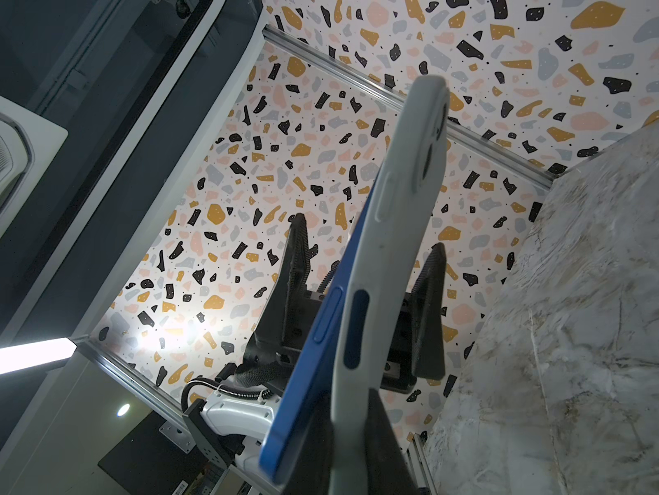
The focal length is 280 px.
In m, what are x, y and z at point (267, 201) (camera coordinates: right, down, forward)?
(-0.185, -0.131, 0.866)

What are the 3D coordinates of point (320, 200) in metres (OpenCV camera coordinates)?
(-0.025, -0.131, 0.839)

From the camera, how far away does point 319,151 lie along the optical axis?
854 millimetres

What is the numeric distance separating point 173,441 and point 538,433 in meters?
0.955

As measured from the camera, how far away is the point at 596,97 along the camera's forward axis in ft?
1.591

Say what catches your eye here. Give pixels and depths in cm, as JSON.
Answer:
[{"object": "pale grey phone case", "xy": [391, 240], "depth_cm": 8.2}]

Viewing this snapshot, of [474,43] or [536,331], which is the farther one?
[474,43]

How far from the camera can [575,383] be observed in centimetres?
33.6

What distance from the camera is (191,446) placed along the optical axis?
2.861ft

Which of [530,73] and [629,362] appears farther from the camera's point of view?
[530,73]

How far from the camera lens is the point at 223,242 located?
2.860ft

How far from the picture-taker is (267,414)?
34.9 cm

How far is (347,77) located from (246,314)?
71.9 cm

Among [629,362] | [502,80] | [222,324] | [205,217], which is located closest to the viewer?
[629,362]

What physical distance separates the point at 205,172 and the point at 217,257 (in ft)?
0.859

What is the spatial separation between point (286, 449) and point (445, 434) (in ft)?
2.114

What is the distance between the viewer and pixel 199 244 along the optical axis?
88.2cm

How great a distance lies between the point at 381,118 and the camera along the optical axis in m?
0.826
